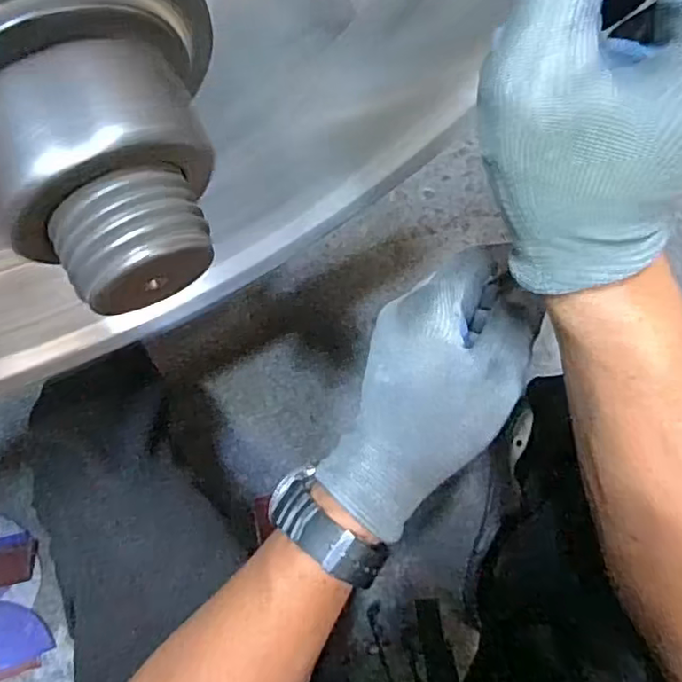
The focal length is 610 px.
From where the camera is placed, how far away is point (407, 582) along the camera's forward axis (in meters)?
0.790

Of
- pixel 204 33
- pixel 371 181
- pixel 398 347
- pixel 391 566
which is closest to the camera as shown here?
pixel 204 33

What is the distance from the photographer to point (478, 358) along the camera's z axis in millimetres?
321

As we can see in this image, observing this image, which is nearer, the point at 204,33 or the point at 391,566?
the point at 204,33

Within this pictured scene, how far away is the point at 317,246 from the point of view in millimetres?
851

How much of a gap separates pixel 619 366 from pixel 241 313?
63.1cm

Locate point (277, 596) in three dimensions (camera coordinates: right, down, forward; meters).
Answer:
(-0.034, 0.121, 0.318)

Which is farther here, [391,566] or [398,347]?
[391,566]

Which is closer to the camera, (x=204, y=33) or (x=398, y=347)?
(x=204, y=33)

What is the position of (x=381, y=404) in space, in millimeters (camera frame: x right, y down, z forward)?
(18, 29, 330)

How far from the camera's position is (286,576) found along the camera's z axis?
31.8 centimetres

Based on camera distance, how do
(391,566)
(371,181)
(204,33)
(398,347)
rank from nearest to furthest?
(204,33) < (398,347) < (371,181) < (391,566)

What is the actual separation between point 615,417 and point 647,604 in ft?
0.334

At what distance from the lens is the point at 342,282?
0.864m

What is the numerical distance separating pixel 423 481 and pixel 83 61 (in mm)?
251

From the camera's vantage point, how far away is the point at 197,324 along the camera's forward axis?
0.809m

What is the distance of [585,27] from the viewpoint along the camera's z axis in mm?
179

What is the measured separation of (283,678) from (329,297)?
58.9 centimetres

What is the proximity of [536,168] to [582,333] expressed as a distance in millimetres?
77

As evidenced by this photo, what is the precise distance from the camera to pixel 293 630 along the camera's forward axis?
1.048ft

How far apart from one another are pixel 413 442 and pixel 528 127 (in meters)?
0.172

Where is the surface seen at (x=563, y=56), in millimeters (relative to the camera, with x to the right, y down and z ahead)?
(66, -88, 182)

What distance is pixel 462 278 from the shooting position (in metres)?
0.336
